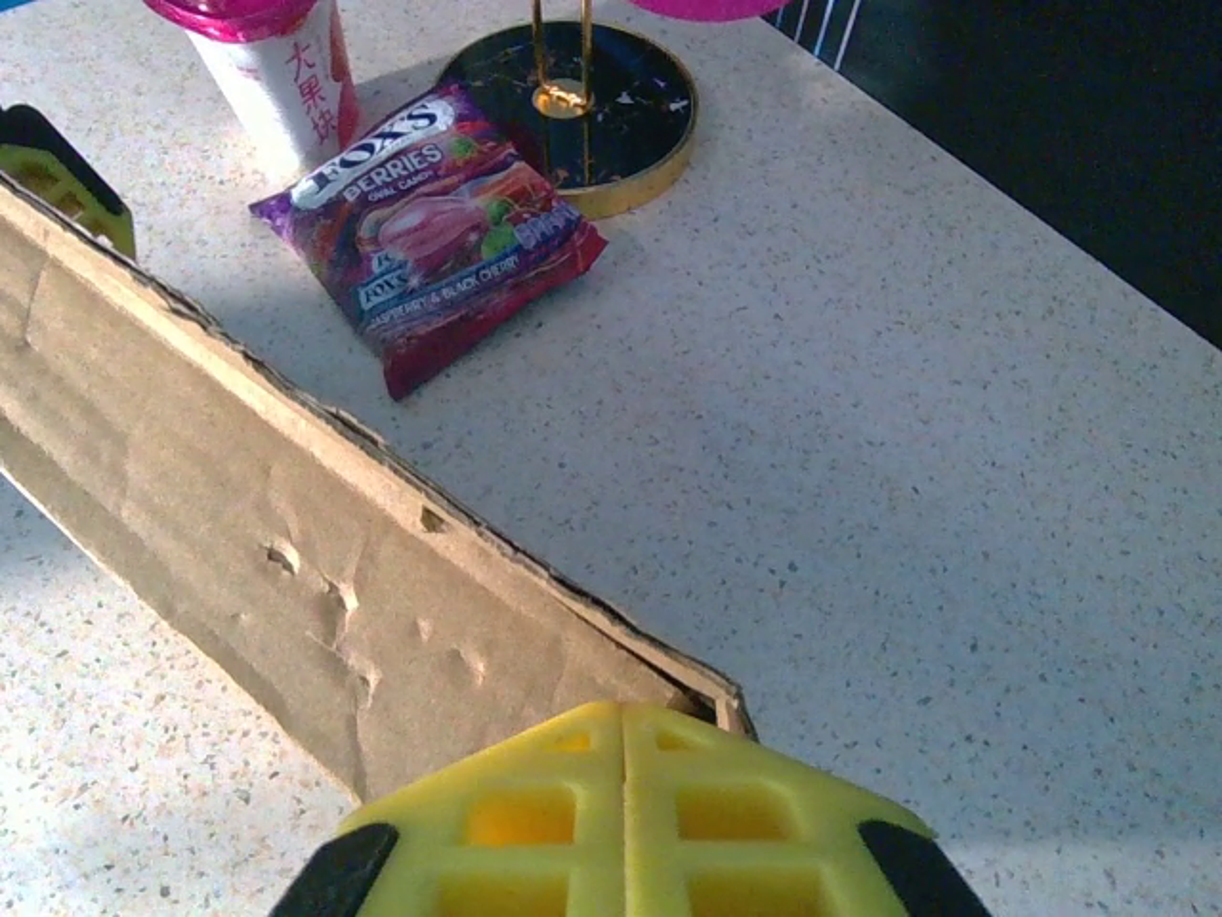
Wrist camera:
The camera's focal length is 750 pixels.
Input: The packet at (426,228): how wide? Answer in centimeters. No need to be exact. Answer in JSON.
Output: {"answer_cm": 11}
Input: Give me the depth of the packet at (426,228). Answer in centimeters. No need to be exact. Answer in JSON.
Output: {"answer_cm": 35}
Input: Out of the box at (392,629) and the pink-lidded cup at (273,56), which one is the farther away? Answer in JSON.
Output: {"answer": "pink-lidded cup"}
Input: Kindly provide the distance between the packet at (426,228) and the box at (392,629). Answer in centimeters. No need to be exact. Answer in JSON.
Output: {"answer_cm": 26}
